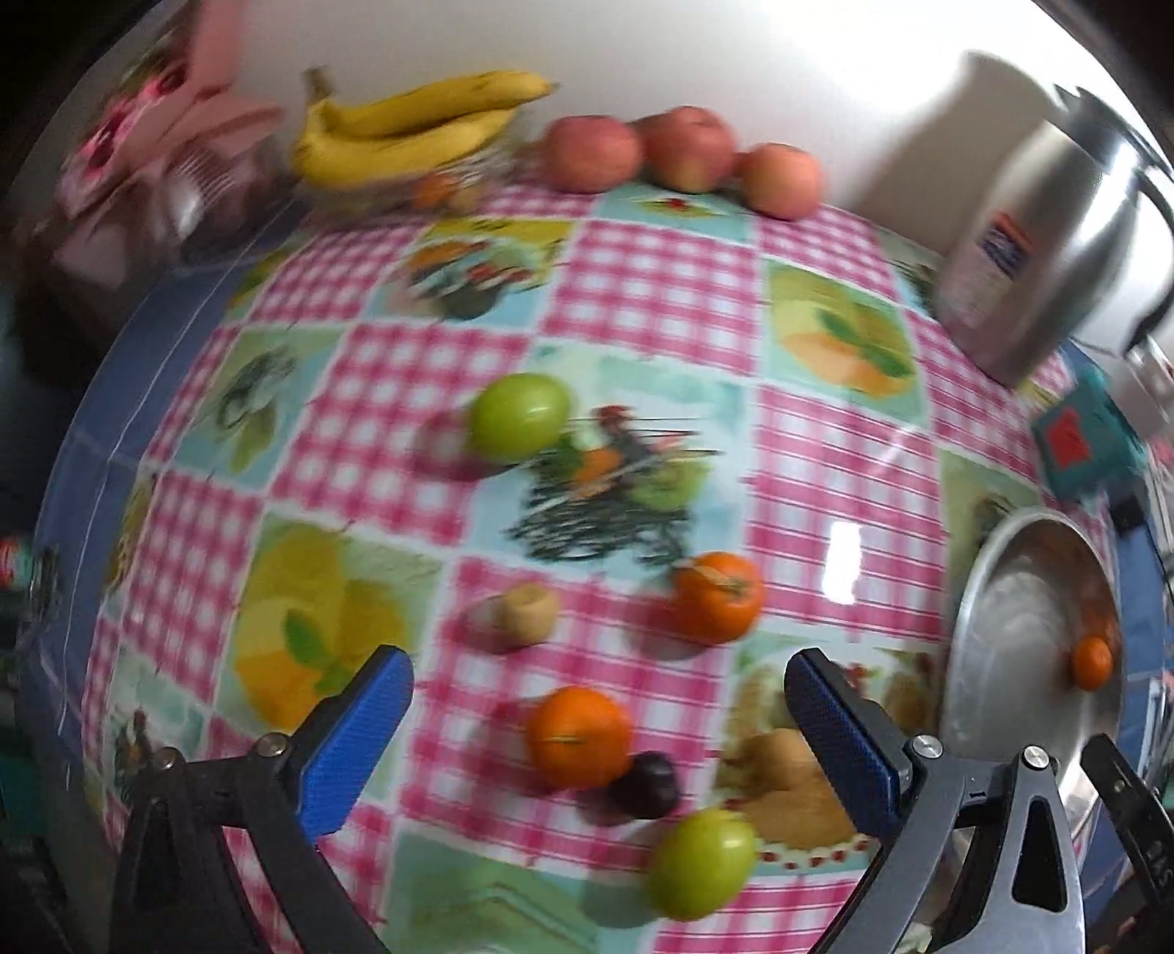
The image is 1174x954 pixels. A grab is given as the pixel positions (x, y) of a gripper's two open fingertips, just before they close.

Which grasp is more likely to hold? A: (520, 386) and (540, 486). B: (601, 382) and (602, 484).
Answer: A

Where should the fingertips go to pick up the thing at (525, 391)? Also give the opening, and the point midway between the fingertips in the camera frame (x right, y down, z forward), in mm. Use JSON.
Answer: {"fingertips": [[462, 415], [588, 456]], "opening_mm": 65, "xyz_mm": [-34, -38, 204]}

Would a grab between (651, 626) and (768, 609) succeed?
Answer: Yes

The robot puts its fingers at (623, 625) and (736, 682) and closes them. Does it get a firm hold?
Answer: No

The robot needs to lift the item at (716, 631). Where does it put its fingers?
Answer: [[676, 544], [743, 663]]

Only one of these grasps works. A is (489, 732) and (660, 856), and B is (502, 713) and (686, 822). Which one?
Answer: B

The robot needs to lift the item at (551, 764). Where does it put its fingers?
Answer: [[566, 810], [651, 691]]

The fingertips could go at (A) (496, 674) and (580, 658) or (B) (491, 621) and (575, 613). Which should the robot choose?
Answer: B

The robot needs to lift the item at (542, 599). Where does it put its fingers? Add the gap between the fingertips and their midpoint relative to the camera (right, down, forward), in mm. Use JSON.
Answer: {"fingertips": [[495, 658], [569, 575]], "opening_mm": 47, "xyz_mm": [-26, 41, 180]}

